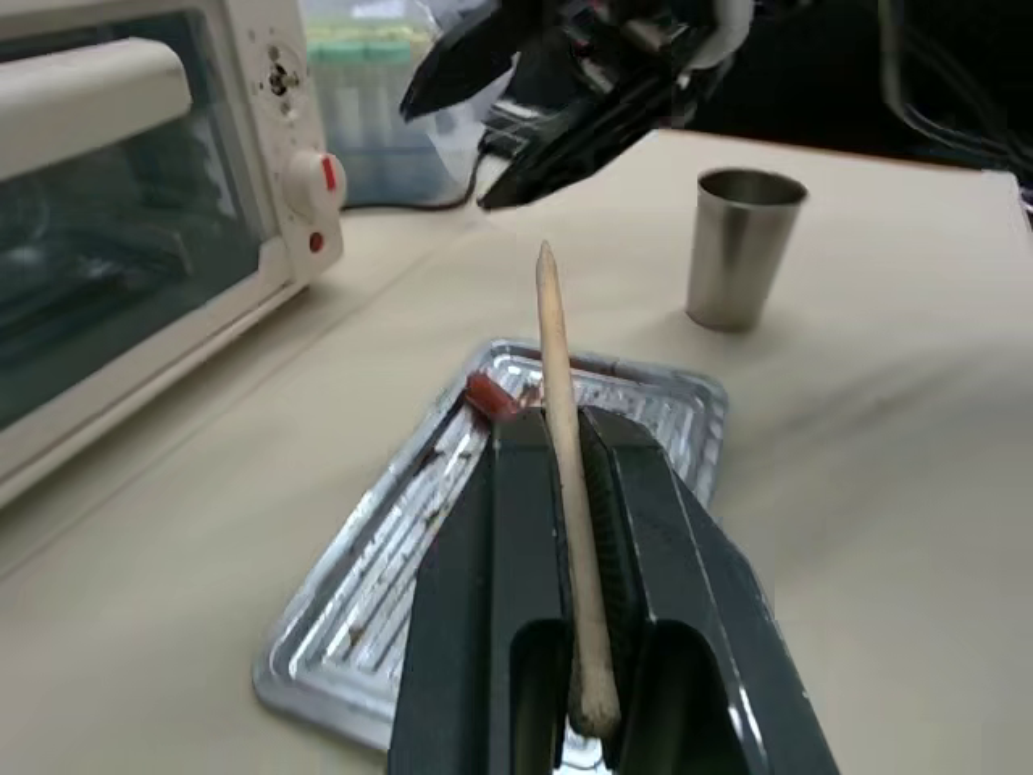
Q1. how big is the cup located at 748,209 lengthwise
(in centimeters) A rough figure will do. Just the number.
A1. 10

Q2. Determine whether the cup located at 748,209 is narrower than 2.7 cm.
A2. No.

